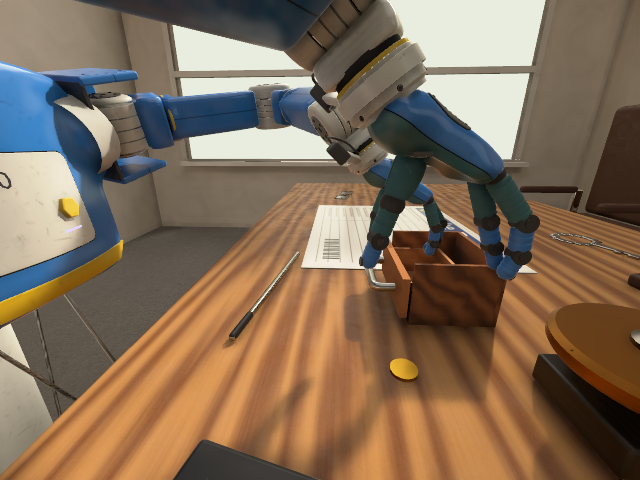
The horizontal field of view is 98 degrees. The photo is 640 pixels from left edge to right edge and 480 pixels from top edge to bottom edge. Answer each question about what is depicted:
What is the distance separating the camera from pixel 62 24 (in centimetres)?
235.2

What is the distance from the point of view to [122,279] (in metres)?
2.263

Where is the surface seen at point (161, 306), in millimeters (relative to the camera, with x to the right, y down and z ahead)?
(-1081, 454, 1885)

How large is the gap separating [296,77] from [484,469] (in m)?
3.471

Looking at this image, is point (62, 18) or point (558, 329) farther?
point (62, 18)

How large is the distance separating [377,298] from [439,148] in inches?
15.30

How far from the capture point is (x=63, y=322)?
1.717 meters

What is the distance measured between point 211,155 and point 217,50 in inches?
43.94

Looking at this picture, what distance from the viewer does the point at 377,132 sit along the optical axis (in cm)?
19.1

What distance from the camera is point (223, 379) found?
0.354 meters

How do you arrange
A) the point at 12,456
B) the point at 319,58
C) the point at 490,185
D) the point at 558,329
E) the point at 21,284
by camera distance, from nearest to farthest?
1. the point at 319,58
2. the point at 490,185
3. the point at 558,329
4. the point at 21,284
5. the point at 12,456

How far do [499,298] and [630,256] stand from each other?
61.4cm

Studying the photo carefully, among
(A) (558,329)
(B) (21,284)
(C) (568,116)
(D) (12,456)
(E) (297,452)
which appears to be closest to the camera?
(E) (297,452)

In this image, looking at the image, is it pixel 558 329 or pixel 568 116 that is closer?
pixel 558 329

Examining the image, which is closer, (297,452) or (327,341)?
(297,452)

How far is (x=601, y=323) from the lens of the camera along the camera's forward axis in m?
0.308

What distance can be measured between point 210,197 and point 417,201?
356.2 centimetres

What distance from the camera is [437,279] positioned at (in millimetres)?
429

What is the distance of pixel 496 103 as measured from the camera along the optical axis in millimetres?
3029

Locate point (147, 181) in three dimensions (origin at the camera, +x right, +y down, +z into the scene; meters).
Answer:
(-2.152, -0.730, 3.448)

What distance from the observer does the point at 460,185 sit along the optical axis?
6.611 feet

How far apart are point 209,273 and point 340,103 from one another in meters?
0.552

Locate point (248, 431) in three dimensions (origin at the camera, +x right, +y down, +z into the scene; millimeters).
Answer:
(-75, 201, 290)
